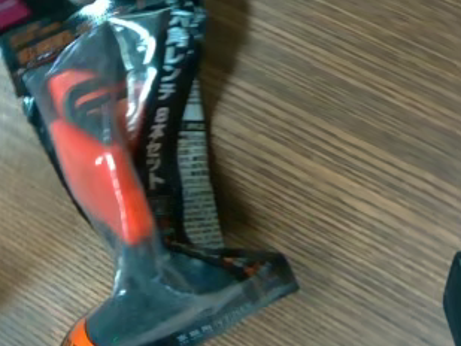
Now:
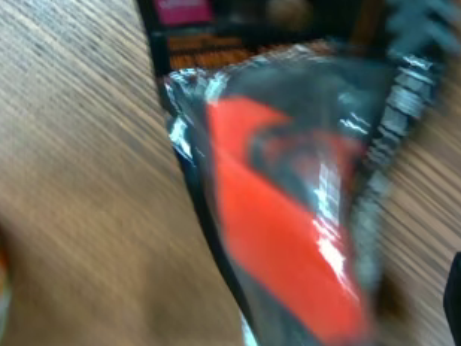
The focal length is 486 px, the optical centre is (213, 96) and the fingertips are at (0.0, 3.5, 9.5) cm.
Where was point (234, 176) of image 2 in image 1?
[61, 131]
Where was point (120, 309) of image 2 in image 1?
[33, 267]
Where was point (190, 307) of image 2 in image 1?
[84, 253]
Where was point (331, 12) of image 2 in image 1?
out of view
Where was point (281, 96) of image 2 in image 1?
[84, 59]
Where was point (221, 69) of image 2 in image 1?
[56, 52]
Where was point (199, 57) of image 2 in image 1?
[36, 47]
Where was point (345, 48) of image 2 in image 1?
[134, 8]
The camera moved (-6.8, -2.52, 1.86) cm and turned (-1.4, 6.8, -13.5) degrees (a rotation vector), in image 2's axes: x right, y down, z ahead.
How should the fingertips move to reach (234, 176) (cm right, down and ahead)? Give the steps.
Same point in image 1: (61, 131)
Lens distortion: small
With the camera's turn undone = (61, 131) rotated by (1.4, -6.8, 13.5) degrees = (-7, 75)
Disparity in x = -7 - 234 = -241 px
Pixels from centre = -7 - 213 = -220 px
Depth = (focal length * move right - pixels from centre * move ahead) / disparity = (486 * (-6.8) - (-220) * 1.86) / (-241) = (-3304.8 - (-409.2)) / (-241) = -2895.6 / (-241) = 12.0 cm
Right of the camera = (x - centre x) * depth / focal length = (234 - 213) * 12.0 / 486 = 0.5 cm
Down from the camera = (y - centre y) * depth / focal length = (176 - 96) * 12.0 / 486 = 2.0 cm
Offset = (right, down, depth) - fingertips = (0.5, 2.0, 12.0) - (0.0, 3.5, 9.5) = (0.5, -1.5, 2.5) cm
Between the fingers? no
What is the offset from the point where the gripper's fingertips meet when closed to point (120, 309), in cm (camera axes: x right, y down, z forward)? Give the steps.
Same point in image 1: (33, 267)
Lens distortion: small
With the camera's turn undone = (33, 267) rotated by (1.4, -6.8, 13.5) degrees = (-70, 207)
Disparity in x = -70 - 120 = -190 px
Pixels from centre = -70 - 213 = -283 px
Depth = (focal length * move right - pixels from centre * move ahead) / disparity = (486 * (-6.8) - (-283) * 1.86) / (-190) = (-3304.8 - (-526.38)) / (-190) = -2778.42 / (-190) = 14.6 cm
Right of the camera = (x - centre x) * depth / focal length = (120 - 213) * 14.6 / 486 = -2.8 cm
Down from the camera = (y - centre y) * depth / focal length = (309 - 96) * 14.6 / 486 = 6.4 cm
Offset = (right, down, depth) - fingertips = (-2.8, 6.4, 14.6) - (0.0, 3.5, 9.5) = (-2.8, 2.9, 5.1) cm
Between the fingers? no
